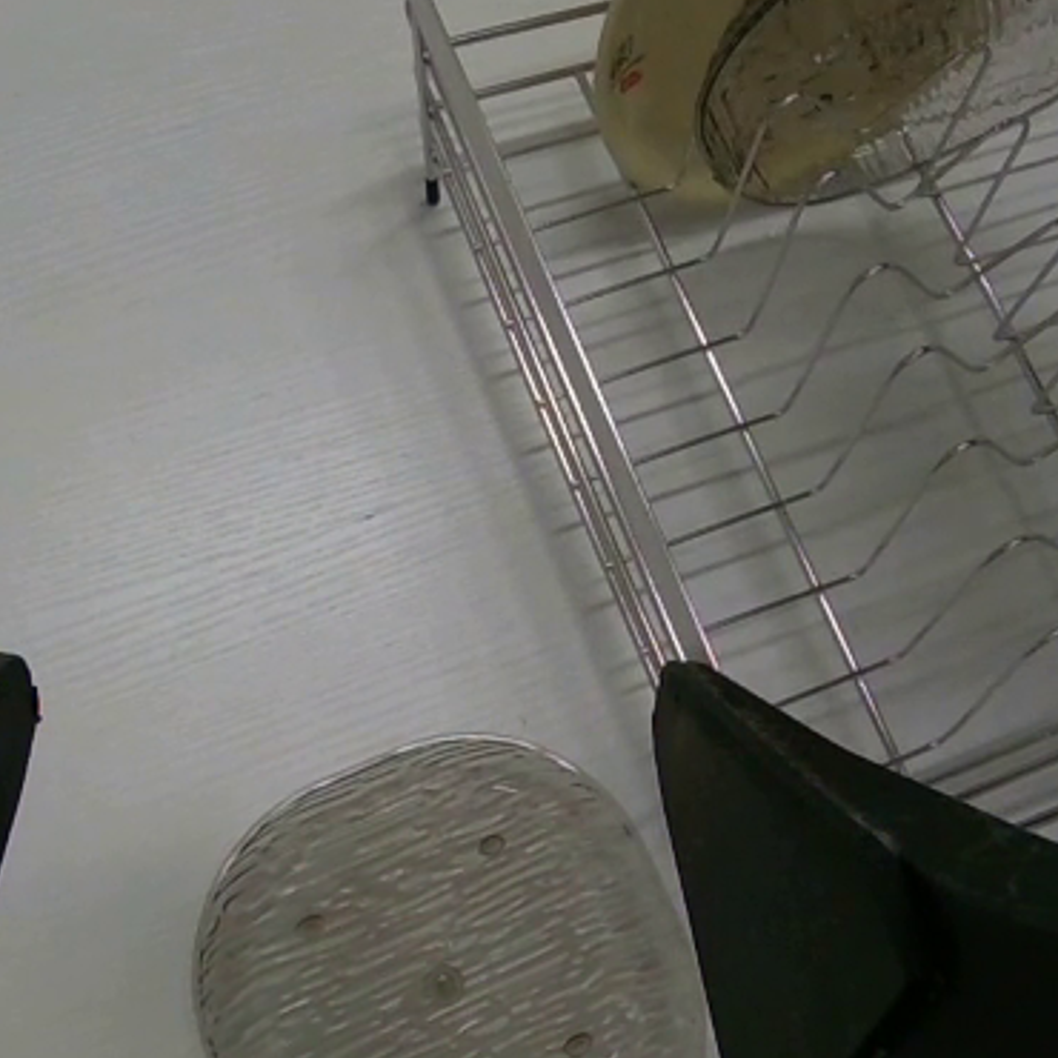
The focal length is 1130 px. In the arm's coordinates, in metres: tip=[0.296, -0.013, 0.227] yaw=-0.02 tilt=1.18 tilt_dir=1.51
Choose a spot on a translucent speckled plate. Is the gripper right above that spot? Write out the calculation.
Translucent speckled plate: at (450, 990)
Spot straight below the gripper: (296, 811)
Gap right in the picture: about 0.049 m
Gap up in the picture: about -0.054 m
Picture right, in the arm's axes = (cos(yaw), sin(yaw)) = (cos(-0.02), sin(-0.02)) = (1.000, -0.020)
Picture up, in the arm's axes = (-sin(yaw), cos(yaw)) = (0.020, 1.000)
Move = gap right * picture right + gap up * picture up = 0.049 * (1.000, -0.020) + (-0.054) * (0.020, 1.000) = (0.048, -0.055) m
New position = tip + move = (0.296, -0.013) + (0.048, -0.055) = (0.344, -0.068) m
Length of the move = sqrt(0.048^2 + (-0.055)^2) = 0.073 m
Lined up (within 0.02 m)? 0.073 >= 0.02, so no
